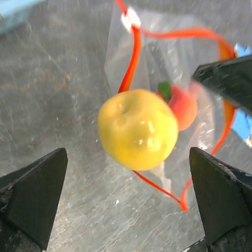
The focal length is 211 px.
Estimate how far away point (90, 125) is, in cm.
29.5
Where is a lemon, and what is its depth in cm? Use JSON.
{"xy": [138, 129], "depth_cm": 16.8}
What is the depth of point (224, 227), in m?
0.09
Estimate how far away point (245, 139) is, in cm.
54.7
